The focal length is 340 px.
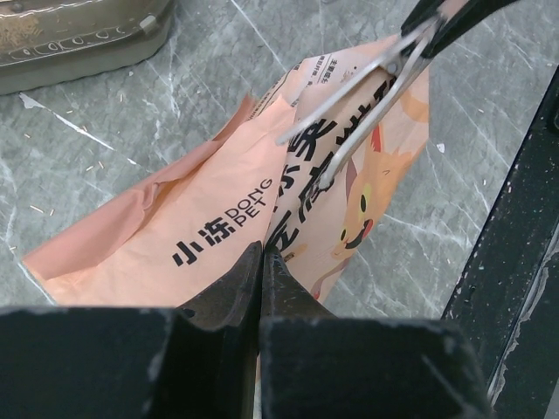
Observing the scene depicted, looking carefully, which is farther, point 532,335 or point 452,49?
point 452,49

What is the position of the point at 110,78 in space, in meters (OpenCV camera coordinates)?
(-0.154, -0.122, 0.312)

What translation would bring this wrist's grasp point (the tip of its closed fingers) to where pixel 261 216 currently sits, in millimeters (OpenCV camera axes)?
(-1, -15, 1)

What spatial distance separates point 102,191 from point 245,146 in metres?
0.184

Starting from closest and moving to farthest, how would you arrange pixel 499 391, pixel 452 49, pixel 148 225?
pixel 148 225, pixel 499 391, pixel 452 49

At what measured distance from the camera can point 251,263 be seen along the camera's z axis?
0.117 m

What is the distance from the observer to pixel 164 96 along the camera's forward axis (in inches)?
12.40

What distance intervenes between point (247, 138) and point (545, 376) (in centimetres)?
34.4

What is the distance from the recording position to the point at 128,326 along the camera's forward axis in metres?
0.034

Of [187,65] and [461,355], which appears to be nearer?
[461,355]

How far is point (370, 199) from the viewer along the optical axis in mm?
212

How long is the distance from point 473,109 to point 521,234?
0.439ft

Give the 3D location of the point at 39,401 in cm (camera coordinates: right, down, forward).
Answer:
(-2.1, 1.7, 2.9)

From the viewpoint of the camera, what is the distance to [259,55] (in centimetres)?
33.2

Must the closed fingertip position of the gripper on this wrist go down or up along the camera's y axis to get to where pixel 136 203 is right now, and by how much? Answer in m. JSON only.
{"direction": "up", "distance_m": 0.022}

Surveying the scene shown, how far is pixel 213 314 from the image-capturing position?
0.247 feet

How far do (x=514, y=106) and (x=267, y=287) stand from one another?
1.257 feet

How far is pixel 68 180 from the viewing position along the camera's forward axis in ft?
0.962

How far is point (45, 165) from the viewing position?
293 millimetres

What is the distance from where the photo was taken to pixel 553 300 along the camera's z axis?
0.318m

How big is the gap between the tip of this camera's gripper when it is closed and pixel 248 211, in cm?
2.0

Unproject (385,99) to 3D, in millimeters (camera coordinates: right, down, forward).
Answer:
(47, -49, 149)

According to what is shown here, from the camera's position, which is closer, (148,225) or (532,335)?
(148,225)

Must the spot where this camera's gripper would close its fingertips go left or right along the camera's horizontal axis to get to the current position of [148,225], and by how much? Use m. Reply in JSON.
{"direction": "left", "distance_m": 0.055}

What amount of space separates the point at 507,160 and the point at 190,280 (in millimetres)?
344

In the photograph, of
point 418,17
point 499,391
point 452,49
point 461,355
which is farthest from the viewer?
point 452,49

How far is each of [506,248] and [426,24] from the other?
0.270m
